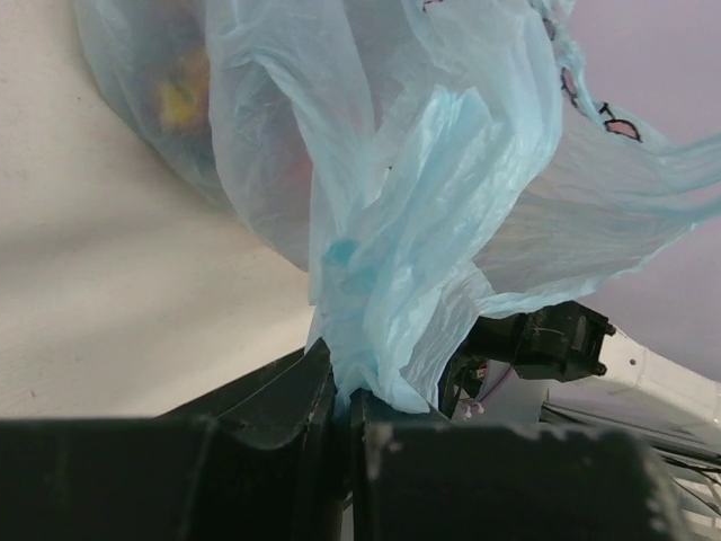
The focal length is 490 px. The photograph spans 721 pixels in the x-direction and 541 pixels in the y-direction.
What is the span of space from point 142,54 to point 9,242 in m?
0.11

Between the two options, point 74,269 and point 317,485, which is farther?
point 74,269

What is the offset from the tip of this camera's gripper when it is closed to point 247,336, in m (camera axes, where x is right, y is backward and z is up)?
(-0.077, -0.196, -0.028)

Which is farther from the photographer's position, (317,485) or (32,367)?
(32,367)

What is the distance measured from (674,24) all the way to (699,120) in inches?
5.15

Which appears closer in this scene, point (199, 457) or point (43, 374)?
point (199, 457)

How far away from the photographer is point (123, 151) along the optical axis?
26.8cm

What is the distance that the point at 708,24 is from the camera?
2.023 feet

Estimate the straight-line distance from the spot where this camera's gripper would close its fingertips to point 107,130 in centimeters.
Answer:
19.7

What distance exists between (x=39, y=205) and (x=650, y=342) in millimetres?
809

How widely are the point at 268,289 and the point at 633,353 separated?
14.72 inches

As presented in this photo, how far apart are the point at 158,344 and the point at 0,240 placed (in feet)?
0.33

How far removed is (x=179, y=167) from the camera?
28.1 cm

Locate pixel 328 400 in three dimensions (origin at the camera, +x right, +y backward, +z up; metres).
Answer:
(-0.006, -0.092, -0.025)

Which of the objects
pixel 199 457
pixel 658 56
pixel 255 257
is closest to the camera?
pixel 199 457

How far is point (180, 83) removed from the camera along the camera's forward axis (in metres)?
0.26

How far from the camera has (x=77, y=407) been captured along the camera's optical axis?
26.1cm

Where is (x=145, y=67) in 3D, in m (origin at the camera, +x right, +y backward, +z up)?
(-0.112, -0.255, 0.106)

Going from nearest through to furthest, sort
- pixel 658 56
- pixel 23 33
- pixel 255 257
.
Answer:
pixel 23 33, pixel 255 257, pixel 658 56

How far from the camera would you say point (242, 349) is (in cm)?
34.3

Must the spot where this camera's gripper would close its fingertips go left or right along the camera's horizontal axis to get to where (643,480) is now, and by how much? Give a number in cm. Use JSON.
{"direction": "right", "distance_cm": 2.1}

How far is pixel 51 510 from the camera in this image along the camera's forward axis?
30 mm

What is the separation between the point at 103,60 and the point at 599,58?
2.257ft

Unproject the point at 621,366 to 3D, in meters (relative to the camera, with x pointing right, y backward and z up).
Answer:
(0.260, -0.477, -0.096)

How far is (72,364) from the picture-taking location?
0.26 metres

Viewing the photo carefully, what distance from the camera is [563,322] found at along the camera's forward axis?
49.1 centimetres

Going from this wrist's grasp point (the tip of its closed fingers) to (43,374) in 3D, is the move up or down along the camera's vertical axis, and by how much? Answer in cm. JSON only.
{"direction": "down", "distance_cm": 3.4}
